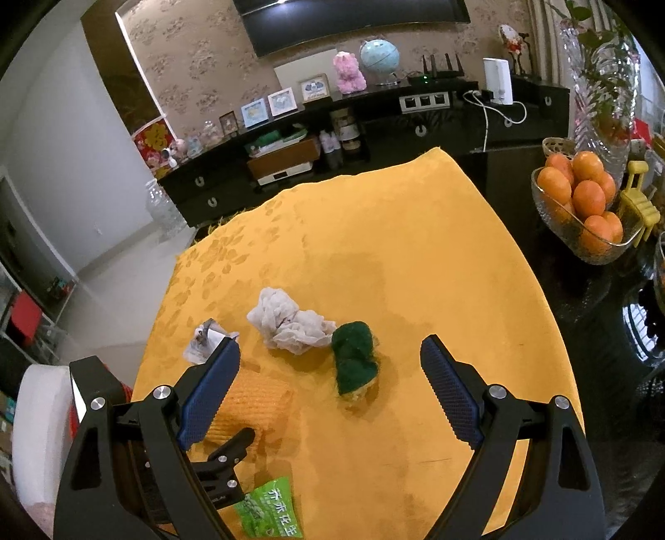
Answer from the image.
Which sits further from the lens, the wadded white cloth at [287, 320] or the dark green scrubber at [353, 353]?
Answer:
The wadded white cloth.
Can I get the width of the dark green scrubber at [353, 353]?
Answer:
3.3 cm.
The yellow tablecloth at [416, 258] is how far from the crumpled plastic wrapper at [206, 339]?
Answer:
24.6 cm.
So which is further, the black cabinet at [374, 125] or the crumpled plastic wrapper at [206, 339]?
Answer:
The black cabinet.
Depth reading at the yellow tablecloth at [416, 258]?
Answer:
27.8 cm.
